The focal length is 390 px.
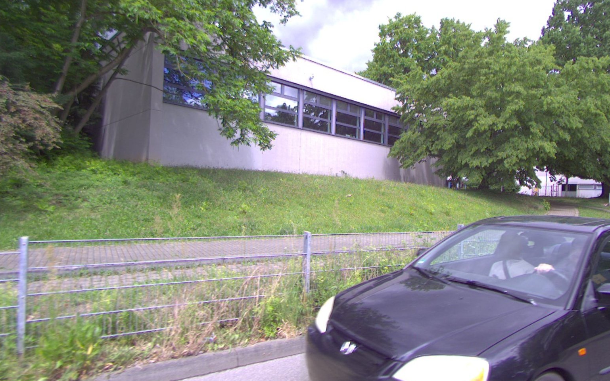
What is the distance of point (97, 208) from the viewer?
10.4 m

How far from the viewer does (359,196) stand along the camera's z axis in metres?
16.2

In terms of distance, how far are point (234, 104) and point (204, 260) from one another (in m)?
6.68

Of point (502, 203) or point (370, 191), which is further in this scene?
point (502, 203)

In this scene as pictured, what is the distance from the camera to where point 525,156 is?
70.3 ft

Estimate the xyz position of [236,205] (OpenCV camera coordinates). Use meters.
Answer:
(-2.14, 0.45, 12.40)

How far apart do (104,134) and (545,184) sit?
73.4 meters

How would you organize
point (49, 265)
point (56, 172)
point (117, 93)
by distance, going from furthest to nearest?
point (117, 93) → point (56, 172) → point (49, 265)

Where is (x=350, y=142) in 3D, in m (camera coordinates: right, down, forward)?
(3.41, -3.43, 28.81)

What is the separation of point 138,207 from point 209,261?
4404 mm

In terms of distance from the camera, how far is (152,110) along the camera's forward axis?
19.4 metres

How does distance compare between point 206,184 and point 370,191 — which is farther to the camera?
point 370,191

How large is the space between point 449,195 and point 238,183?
11.7 m

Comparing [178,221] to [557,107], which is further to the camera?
[557,107]

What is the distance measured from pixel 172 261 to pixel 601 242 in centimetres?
642

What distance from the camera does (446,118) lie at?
85.5 feet

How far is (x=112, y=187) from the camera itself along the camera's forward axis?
1207 centimetres

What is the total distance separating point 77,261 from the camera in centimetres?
665

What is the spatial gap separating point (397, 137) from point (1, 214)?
22.7 meters

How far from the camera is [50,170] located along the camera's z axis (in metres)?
12.9

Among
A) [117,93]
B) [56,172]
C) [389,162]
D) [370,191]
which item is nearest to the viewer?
[56,172]

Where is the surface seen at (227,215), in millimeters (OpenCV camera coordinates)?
(-2267, 704, 11698)

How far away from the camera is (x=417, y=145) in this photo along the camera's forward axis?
26673 millimetres
